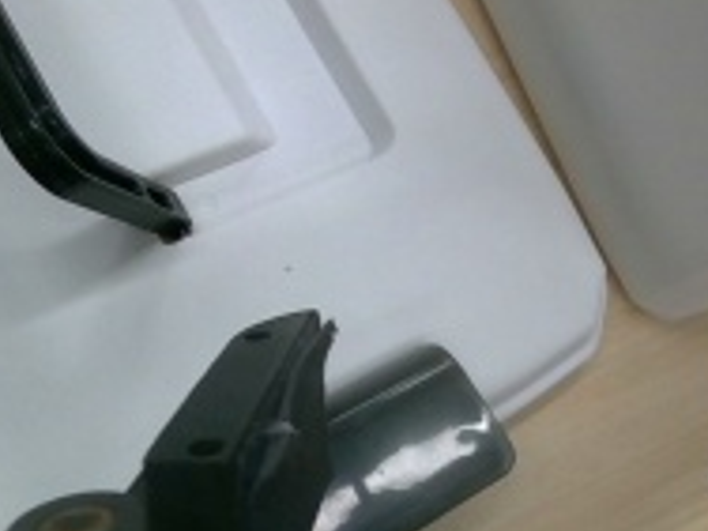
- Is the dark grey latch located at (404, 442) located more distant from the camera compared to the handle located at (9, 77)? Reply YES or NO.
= YES.
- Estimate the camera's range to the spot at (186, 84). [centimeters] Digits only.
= 21.7
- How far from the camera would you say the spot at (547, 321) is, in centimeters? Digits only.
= 20.5
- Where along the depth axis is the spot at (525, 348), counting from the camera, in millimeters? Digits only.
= 201
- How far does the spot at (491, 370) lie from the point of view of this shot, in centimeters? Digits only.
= 19.6
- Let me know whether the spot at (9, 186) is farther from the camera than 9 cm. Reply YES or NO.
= YES.
